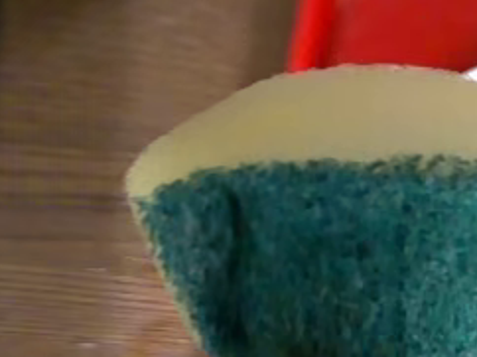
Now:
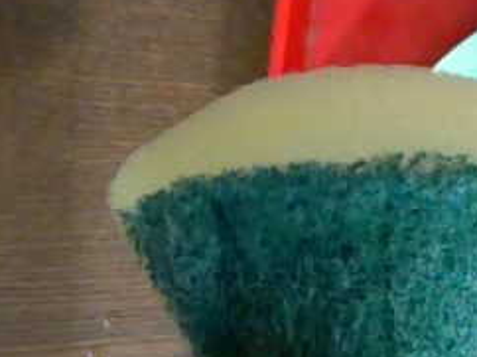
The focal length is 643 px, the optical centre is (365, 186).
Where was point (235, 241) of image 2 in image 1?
on the gripper
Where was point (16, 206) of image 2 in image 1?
[76, 13]
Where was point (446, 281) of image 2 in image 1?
moved
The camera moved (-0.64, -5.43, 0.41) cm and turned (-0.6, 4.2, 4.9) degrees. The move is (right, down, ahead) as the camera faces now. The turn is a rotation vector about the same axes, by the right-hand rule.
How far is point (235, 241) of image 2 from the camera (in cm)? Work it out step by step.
In image 1: it moves with the camera, so can't triangulate
Depth ≈ 6.8 cm
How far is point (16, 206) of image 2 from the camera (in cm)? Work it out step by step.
In image 1: (76, 13)
Lens distortion: small
With the camera's turn undone = (76, 13) rotated by (0.6, -4.2, -4.9) degrees = (2, 28)
Disparity in y = 28 - 206 = -178 px
Pixels from centre = 28 - 186 = -158 px
Depth = (focal length * move down - pixels from centre * move ahead) / disparity = (643 * (-5.43) - (-158) * 0.41) / (-178) = (-3491.49 - (-64.78)) / (-178) = -3426.71 / (-178) = 19.3 cm
